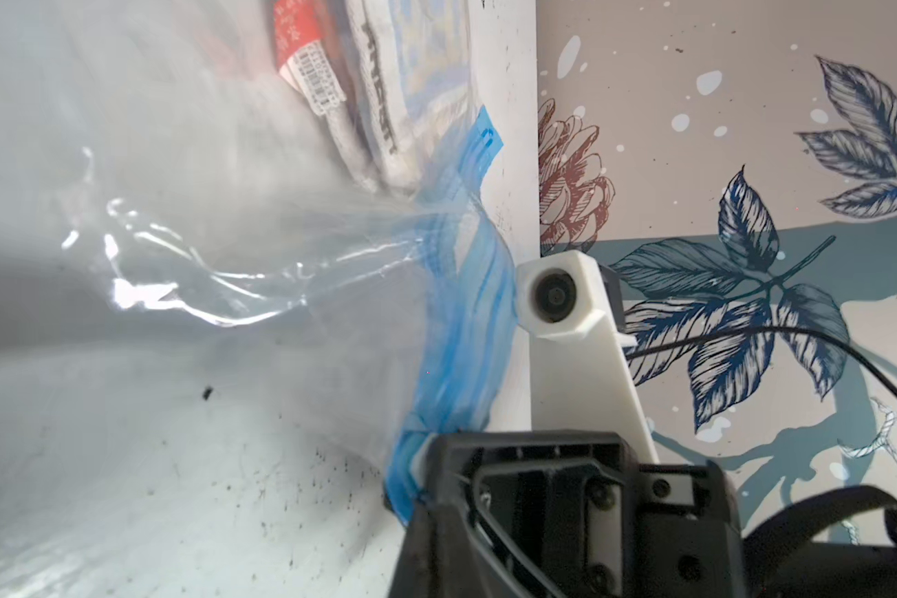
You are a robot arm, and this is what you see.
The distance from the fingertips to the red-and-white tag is 14.2 cm.
